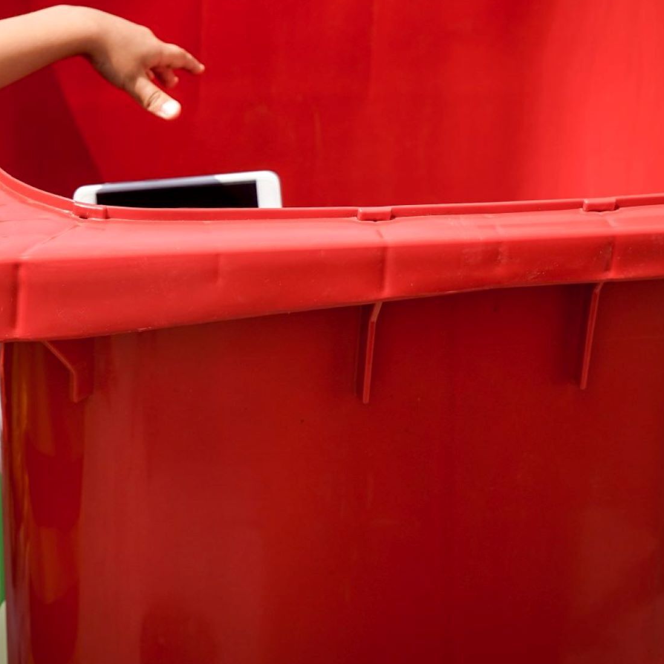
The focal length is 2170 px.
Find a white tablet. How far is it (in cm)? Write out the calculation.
Position in the image: (189, 192)
Endpoints: (73, 195), (282, 190)
Size in the image = √((282 − 73)² + (195 − 190)²) = 209 px
True size ≈ 13.8 cm
Depth = focal length × true size / size in the image = 2170 × 13.8 / 209 = 143.3 cm
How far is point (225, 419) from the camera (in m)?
1.153
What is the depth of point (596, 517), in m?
1.221
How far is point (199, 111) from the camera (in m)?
1.535
